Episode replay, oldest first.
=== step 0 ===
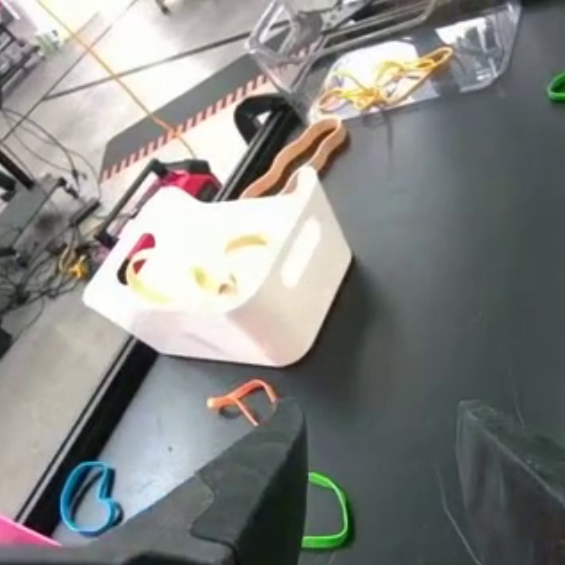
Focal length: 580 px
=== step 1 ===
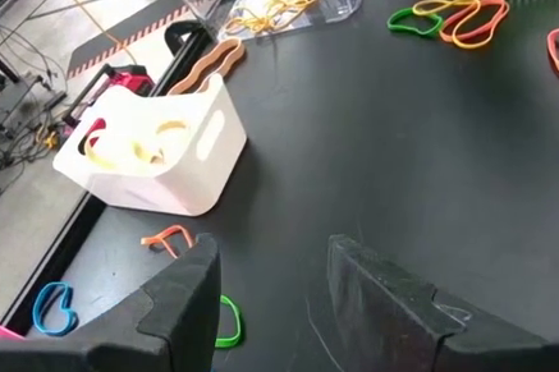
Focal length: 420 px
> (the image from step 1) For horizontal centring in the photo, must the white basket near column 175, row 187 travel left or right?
right
